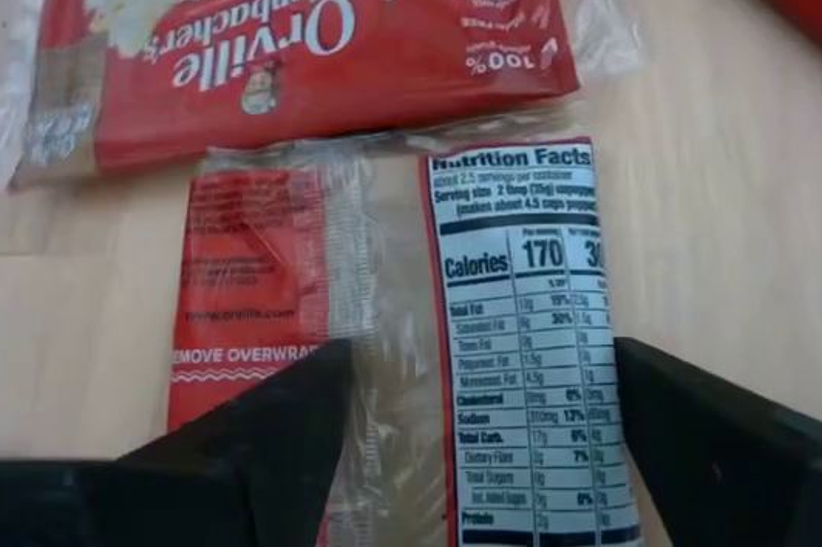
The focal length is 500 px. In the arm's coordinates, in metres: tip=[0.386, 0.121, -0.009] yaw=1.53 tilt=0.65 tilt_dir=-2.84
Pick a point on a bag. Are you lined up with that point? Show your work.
Bag: at (396, 300)
Where the gripper would land if lowered vertically: (479, 357)
Gap right in the picture ≈ -0.016 m
Gap up in the picture ≈ 0.011 m
Picture right, in the arm's axes = (cos(yaw), sin(yaw)) = (cos(1.53), sin(1.53)) = (0.041, 0.999)
Picture up, in the arm's axes = (-sin(yaw), cos(yaw)) = (-0.999, 0.041)
Move = gap right · picture right + gap up · picture up = -0.016 · (0.041, 0.999) + 0.011 · (-0.999, 0.041) = (-0.012, -0.016) m
New position = tip + move = (0.386, 0.121) + (-0.012, -0.016) = (0.374, 0.105) m
Distance to move = √((-0.012)² + (-0.016)²) = 0.02000 m
Lined up (within 0.02 m)? 0.02000 ≥ 0.02, so no
